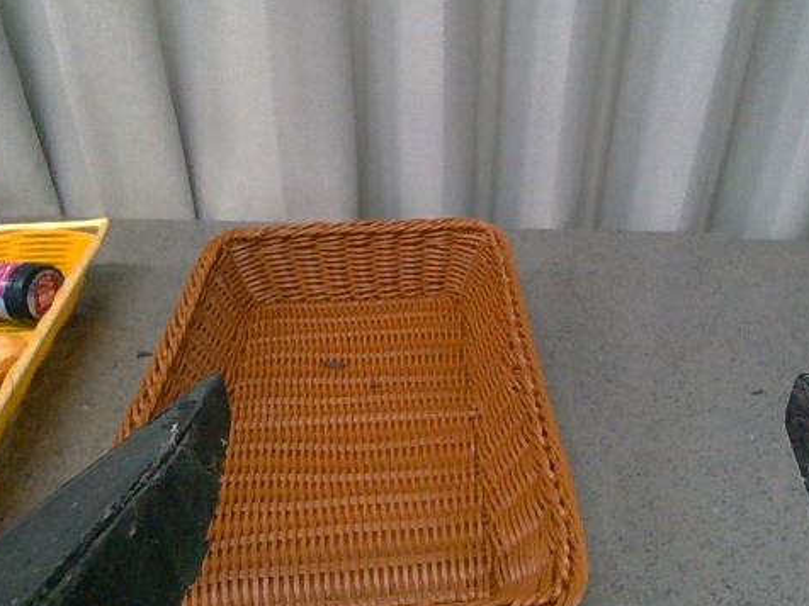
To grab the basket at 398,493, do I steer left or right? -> left
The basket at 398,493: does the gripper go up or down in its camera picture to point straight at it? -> down
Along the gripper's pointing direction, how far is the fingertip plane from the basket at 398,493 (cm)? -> 20
